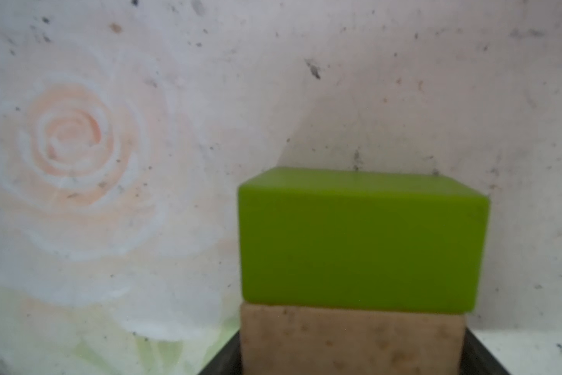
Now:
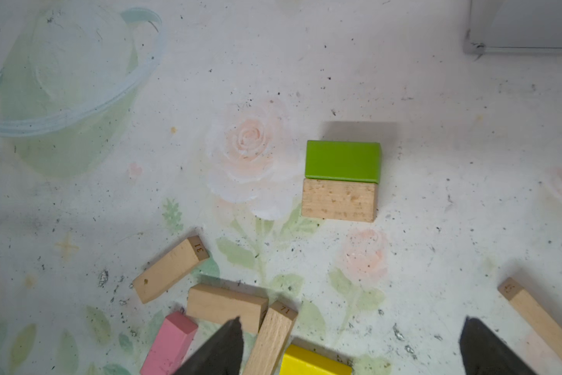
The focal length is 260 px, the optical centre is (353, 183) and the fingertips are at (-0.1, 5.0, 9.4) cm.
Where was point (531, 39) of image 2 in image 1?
out of view
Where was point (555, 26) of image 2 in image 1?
out of view
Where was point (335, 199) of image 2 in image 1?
[345, 360]
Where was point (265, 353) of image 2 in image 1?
out of view
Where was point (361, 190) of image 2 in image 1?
[424, 338]
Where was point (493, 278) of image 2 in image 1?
out of view
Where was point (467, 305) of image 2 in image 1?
out of view
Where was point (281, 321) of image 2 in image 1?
out of view
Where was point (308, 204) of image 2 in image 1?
[265, 374]
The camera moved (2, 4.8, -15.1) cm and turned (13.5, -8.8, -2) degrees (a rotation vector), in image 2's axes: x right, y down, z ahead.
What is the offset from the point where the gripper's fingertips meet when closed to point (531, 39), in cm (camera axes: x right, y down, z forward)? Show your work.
Same point in image 1: out of view, so can't triangulate
Estimated depth ≈ 19.4 cm
Right of the camera ≈ 13.4 cm
Down from the camera ≈ -10.1 cm
Offset = (right, down, depth) - fingertips = (13.4, -10.1, 19.4) - (-0.1, 5.0, 9.4) = (13.5, -15.1, 10.0) cm
Between the fingers? no
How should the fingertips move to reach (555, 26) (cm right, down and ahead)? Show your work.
Same point in image 1: out of view, so can't triangulate
Estimated depth ≈ 17.5 cm
Right of the camera ≈ 13.6 cm
Down from the camera ≈ -10.0 cm
Offset = (right, down, depth) - fingertips = (13.6, -10.0, 17.5) - (-0.1, 5.0, 9.4) = (13.7, -15.0, 8.1) cm
Between the fingers? no
